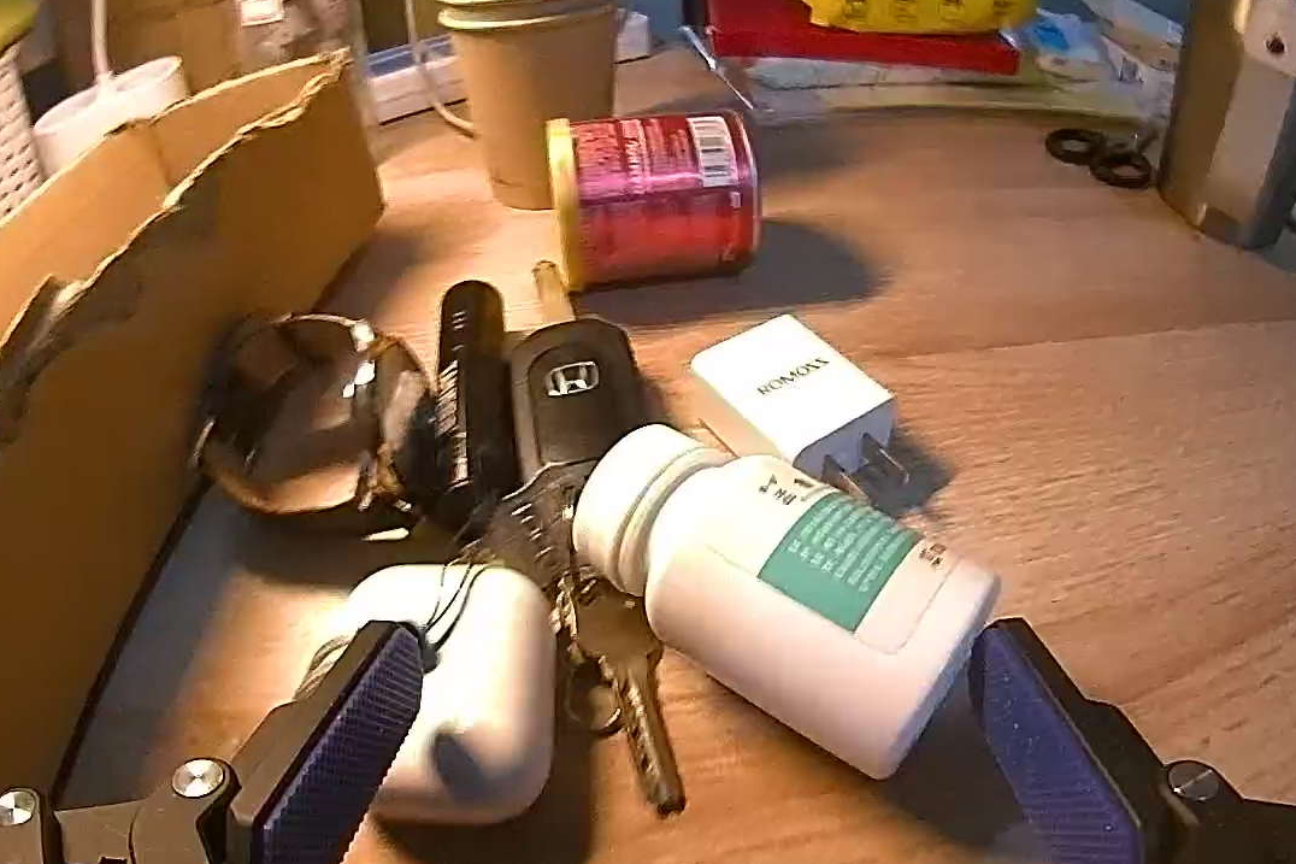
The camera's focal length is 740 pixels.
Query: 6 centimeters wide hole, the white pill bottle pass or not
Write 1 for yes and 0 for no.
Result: 1
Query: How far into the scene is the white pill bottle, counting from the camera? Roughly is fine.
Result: 11 centimeters
